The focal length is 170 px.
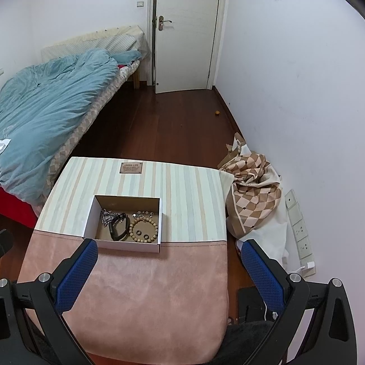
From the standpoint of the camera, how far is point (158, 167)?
579 millimetres

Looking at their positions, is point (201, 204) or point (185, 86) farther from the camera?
point (185, 86)

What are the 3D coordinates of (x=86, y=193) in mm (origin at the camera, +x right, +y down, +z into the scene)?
(-297, 34, 483)

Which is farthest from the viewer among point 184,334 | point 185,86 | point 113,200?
point 185,86

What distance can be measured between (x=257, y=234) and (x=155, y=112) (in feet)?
4.859

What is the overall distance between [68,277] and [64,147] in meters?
0.751

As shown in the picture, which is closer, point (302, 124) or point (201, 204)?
point (201, 204)

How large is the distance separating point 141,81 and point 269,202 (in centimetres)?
227.4

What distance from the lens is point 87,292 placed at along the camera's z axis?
30.8 cm

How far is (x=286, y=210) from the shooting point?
794 mm

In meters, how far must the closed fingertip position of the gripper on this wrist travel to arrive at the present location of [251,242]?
0.060

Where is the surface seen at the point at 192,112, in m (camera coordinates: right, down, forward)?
(0.114, -0.744, 1.739)

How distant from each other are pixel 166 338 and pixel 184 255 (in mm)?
218

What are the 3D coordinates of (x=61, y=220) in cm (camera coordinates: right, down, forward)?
(-35.8, 10.8, 41.4)

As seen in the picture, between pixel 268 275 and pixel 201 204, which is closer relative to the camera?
pixel 268 275

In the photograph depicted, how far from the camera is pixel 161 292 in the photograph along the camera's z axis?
0.339 m

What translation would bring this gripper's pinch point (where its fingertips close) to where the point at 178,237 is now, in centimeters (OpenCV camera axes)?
(-0.2, 10.0, 30.6)

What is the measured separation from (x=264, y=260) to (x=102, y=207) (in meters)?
0.455

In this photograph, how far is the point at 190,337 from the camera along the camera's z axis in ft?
0.900

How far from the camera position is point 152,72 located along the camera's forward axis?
2.024 metres

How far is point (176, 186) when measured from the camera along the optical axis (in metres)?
0.537

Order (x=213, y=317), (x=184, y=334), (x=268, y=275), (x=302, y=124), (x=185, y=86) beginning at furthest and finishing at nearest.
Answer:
(x=185, y=86) → (x=302, y=124) → (x=213, y=317) → (x=184, y=334) → (x=268, y=275)

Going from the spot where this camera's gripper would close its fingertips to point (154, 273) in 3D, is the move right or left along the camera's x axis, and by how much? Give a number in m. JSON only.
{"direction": "left", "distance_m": 0.056}

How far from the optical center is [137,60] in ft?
5.226

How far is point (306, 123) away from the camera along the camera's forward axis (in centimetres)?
63.5

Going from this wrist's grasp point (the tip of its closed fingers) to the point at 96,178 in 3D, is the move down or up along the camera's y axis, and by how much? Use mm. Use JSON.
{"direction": "up", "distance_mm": 59}

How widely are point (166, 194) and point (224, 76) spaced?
190.3 cm
